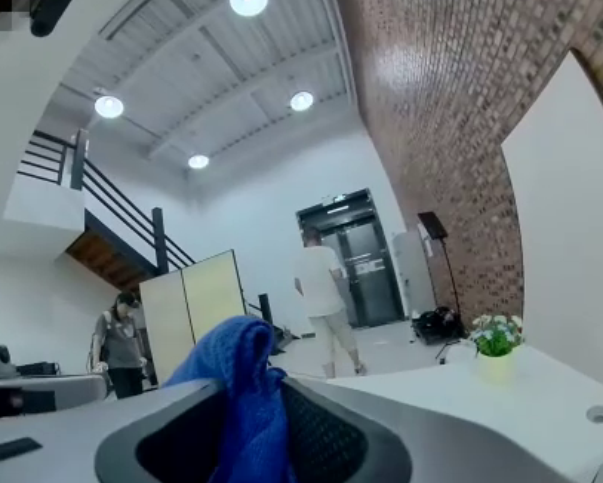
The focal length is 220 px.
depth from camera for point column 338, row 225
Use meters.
5.729 meters
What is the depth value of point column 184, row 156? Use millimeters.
6151 millimeters
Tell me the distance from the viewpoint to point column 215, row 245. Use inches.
247.1 inches
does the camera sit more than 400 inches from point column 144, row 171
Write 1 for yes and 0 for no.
0
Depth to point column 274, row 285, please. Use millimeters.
5762 millimeters
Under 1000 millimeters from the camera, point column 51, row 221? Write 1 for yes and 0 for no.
0
